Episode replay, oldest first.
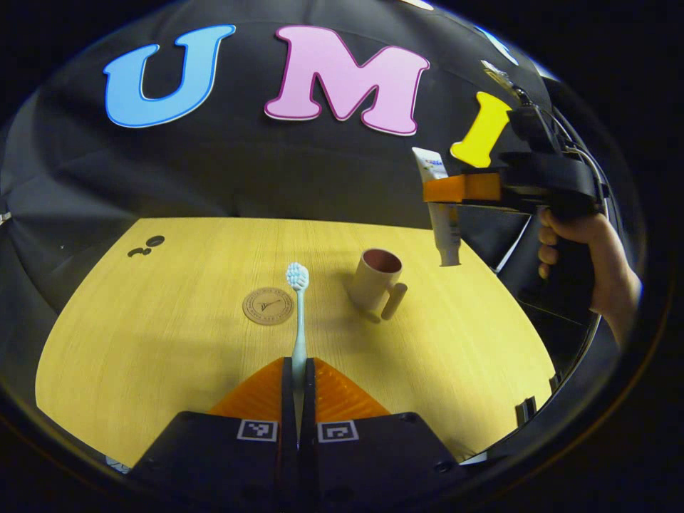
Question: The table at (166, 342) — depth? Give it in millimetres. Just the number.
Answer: 249

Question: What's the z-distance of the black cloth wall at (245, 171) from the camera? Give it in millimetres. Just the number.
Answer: 476

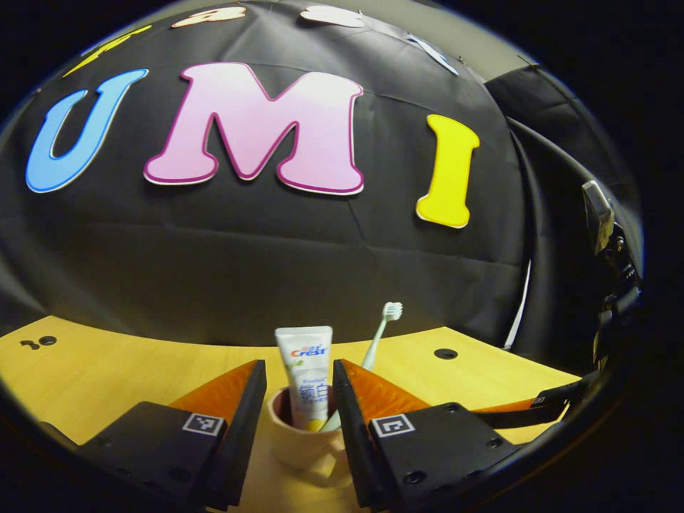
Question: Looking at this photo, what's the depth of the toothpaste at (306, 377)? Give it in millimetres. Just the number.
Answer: 140

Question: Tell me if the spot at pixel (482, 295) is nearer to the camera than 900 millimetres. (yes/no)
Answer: yes

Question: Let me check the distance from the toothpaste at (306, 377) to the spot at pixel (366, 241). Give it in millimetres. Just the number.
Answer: 304

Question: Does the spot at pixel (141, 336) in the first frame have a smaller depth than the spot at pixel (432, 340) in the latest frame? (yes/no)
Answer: yes

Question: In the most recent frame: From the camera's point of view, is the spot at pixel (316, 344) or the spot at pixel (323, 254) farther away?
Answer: spot at pixel (323, 254)

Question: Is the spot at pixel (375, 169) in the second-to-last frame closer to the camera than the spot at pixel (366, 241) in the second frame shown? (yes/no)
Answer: no

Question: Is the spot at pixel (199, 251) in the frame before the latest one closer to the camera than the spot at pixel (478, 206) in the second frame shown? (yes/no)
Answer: yes

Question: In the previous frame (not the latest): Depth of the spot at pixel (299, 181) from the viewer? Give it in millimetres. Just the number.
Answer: 535

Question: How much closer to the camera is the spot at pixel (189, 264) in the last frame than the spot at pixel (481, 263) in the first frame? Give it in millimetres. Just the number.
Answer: 396

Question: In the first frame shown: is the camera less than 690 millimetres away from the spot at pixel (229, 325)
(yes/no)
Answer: yes

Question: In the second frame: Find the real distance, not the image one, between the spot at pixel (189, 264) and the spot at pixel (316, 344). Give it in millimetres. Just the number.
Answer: 282

